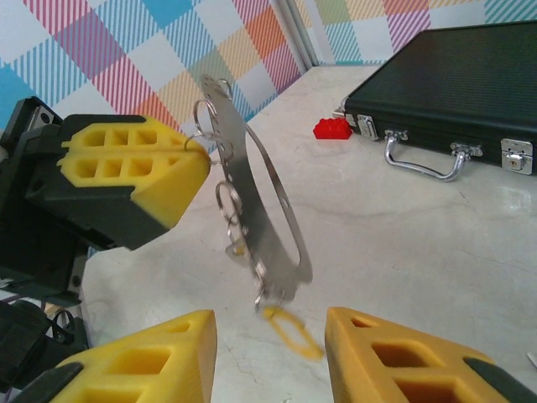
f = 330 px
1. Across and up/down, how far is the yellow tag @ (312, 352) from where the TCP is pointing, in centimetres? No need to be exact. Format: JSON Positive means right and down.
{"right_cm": 4, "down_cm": 20}
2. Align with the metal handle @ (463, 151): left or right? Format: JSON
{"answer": "right"}
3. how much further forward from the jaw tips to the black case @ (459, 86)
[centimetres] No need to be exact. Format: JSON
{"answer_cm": 34}
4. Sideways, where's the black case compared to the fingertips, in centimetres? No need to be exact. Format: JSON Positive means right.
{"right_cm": 23}
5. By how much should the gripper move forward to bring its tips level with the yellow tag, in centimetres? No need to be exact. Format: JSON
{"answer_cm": 15}
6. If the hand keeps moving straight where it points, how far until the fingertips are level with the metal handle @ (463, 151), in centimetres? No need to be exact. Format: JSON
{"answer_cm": 28}
